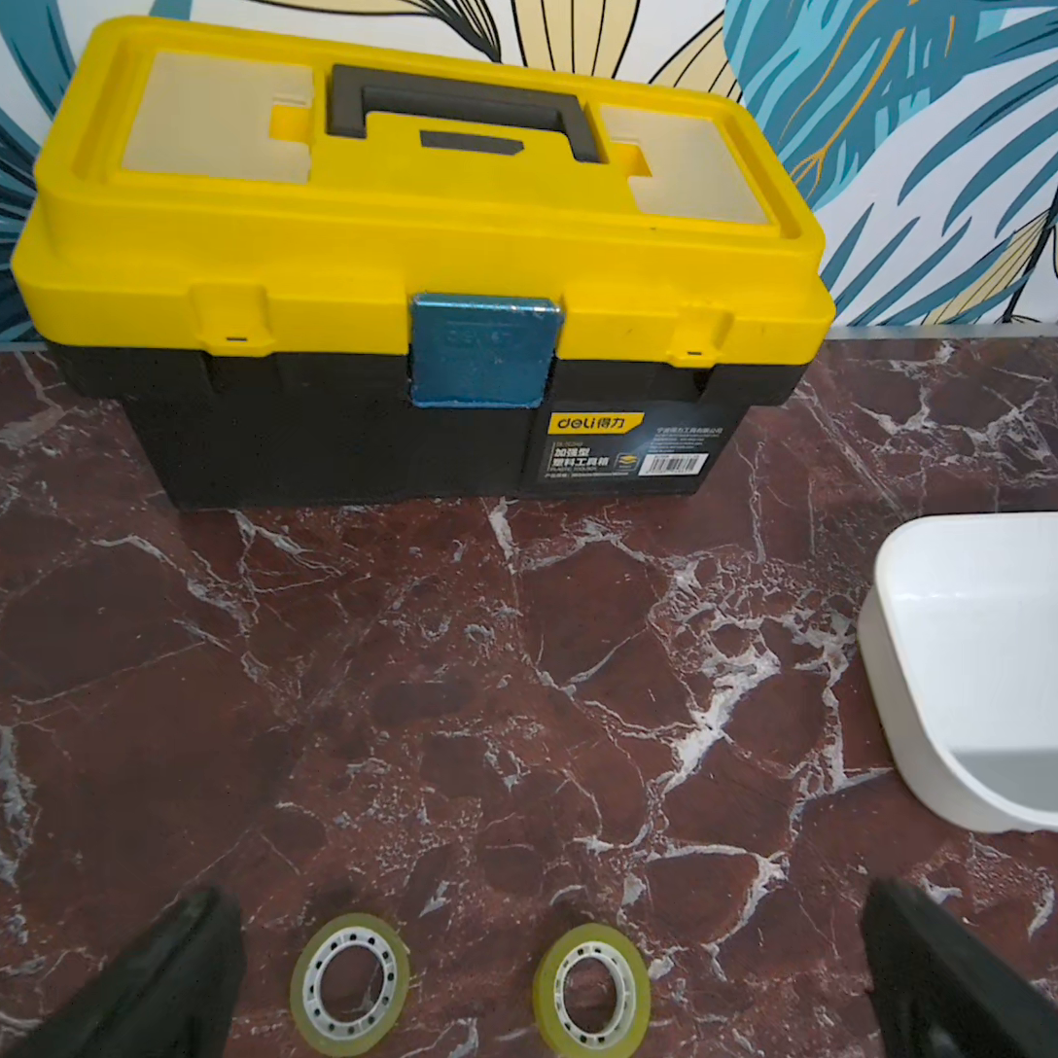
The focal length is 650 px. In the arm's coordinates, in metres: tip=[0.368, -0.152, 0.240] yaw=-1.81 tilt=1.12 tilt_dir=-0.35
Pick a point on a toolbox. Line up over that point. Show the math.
Toolbox: pixel (392, 272)
Spot straight below the gripper: (429, 1004)
Offset right in the picture ~ -0.052 m
Offset up in the picture ~ 0.227 m
Picture right, in the arm's axes = (cos(yaw), sin(yaw)) = (cos(-1.81), sin(-1.81)) = (-0.237, -0.972)
Picture up, in the arm's axes = (-sin(yaw), cos(yaw)) = (0.972, -0.237)
Move = offset right * picture right + offset up * picture up = -0.052 * (-0.237, -0.972) + 0.227 * (0.972, -0.237) = (0.233, -0.003) m
Goal = tip + move = (0.368, -0.152) + (0.233, -0.003) = (0.601, -0.155) m
Length of the move = sqrt(0.233**2 + (-0.003)**2) = 0.233 m
Lined up before moving (within 0.02 m)? 0.233 >= 0.02, so no
